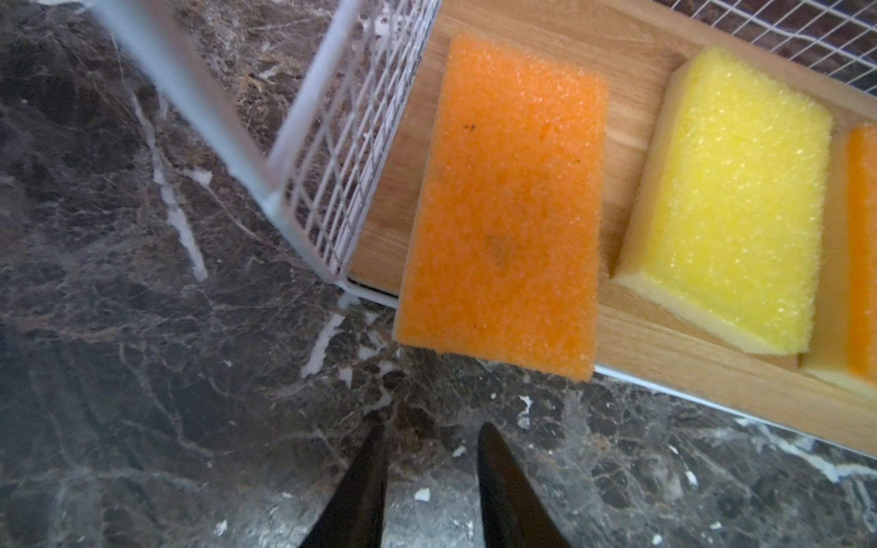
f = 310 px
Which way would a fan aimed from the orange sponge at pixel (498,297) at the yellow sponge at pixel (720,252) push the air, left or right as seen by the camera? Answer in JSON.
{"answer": "right"}
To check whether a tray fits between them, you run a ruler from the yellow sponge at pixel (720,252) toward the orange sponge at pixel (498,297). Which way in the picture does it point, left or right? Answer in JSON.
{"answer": "left"}
